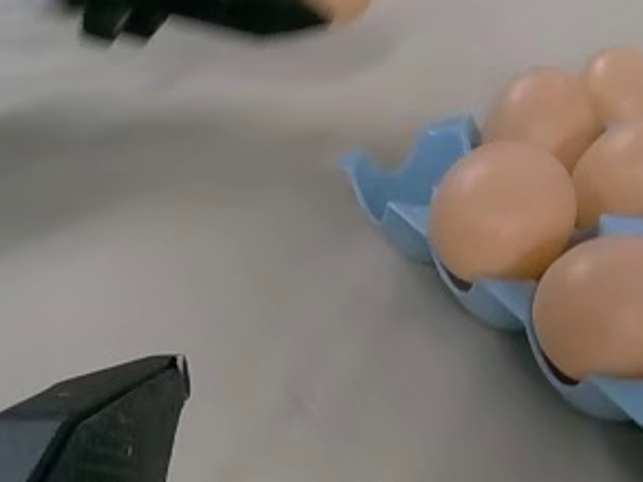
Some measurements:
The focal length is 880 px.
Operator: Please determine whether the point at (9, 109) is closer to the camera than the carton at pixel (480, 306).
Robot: no
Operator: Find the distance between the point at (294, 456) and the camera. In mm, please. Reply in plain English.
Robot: 241 millimetres, roughly.
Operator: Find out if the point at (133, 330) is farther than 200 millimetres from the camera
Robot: yes
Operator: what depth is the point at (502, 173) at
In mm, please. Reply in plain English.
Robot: About 264 millimetres.
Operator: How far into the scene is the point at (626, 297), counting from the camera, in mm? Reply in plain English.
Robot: It's 223 millimetres away.
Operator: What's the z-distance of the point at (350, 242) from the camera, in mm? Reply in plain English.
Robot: Its depth is about 325 millimetres.
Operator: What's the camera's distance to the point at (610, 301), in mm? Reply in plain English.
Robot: About 223 millimetres.
